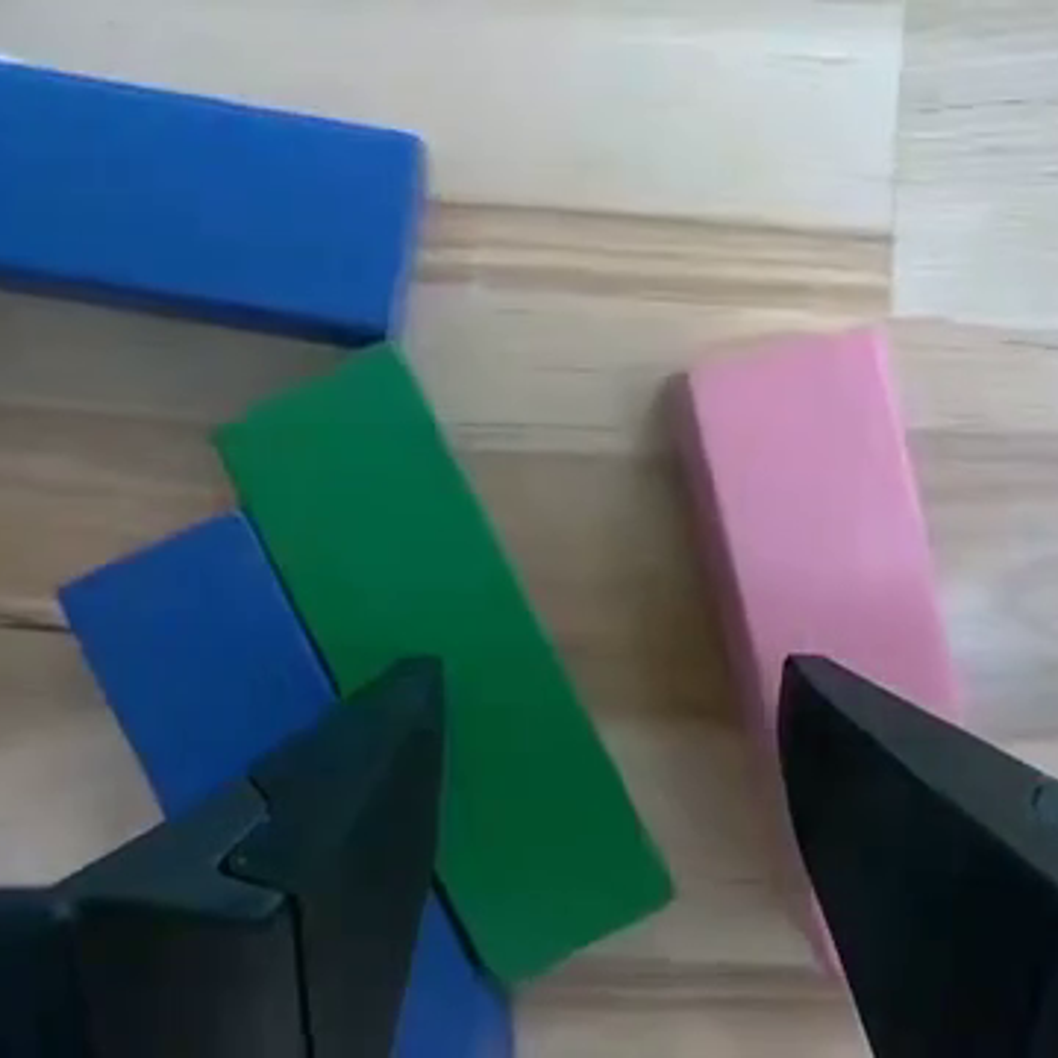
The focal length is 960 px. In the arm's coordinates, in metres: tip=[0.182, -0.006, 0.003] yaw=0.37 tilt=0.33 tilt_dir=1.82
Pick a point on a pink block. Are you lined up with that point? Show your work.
Pink block: at (818, 559)
Spot straight below the gripper: (604, 675)
Gap right in the image ≈ 0.024 m
Gap up in the image ≈ 0.017 m
Image right, in the arm's axes = (cos(yaw), sin(yaw)) = (cos(0.37), sin(0.37)) = (0.932, 0.362)
Image up, in the arm's axes = (-sin(yaw), cos(yaw)) = (-0.362, 0.932)
Move = gap right × image right + gap up × image up = 0.024 × (0.932, 0.362) + 0.017 × (-0.362, 0.932) = (0.016, 0.025) m
Target = tip + move = (0.182, -0.006) + (0.016, 0.025) = (0.198, 0.019) m
Distance to move = √(0.016² + 0.025²) = 0.030 m
Lined up (within 0.02 m)? 0.030 ≥ 0.02, so no
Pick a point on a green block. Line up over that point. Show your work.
Green block: at (498, 706)
Spot straight below the gripper: (604, 675)
Gap right in the image ≈ -0.014 m
Gap up in the image ≈ -0.001 m
Image right, in the arm's axes = (cos(yaw), sin(yaw)) = (cos(0.37), sin(0.37)) = (0.932, 0.362)
Image up, in the arm's axes = (-sin(yaw), cos(yaw)) = (-0.362, 0.932)
Move = gap right × image right + gap up × image up = -0.014 × (0.932, 0.362) + (-0.001) × (-0.362, 0.932) = (-0.013, -0.006) m
Target = tip + move = (0.182, -0.006) + (-0.013, -0.006) = (0.169, -0.012) m
Distance to move = √((-0.013)² + (-0.006)²) = 0.014 m
Lined up before moving (within 0.02 m)? 0.014 < 0.02, so yes
